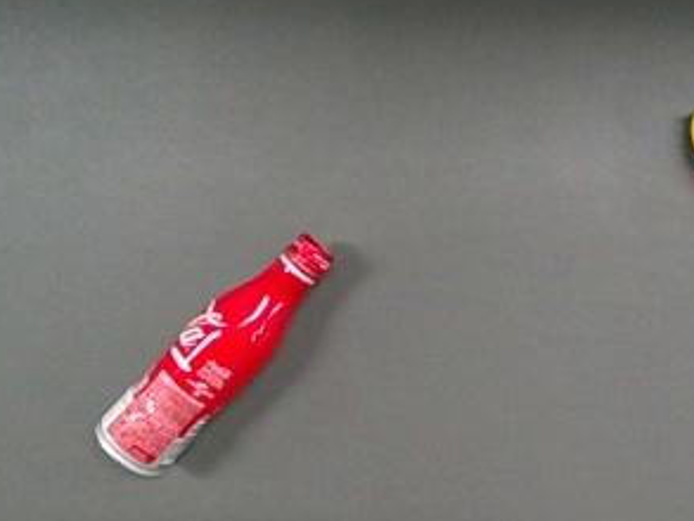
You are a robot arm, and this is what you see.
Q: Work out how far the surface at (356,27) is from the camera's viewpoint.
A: Roughly 23 in.
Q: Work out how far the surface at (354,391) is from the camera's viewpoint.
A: Roughly 24 in.
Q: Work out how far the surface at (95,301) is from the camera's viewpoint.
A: Roughly 24 in.
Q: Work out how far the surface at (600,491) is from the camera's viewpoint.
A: Roughly 23 in.
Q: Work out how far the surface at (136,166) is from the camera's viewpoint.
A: Roughly 24 in.
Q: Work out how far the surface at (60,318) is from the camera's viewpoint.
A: Roughly 25 in.
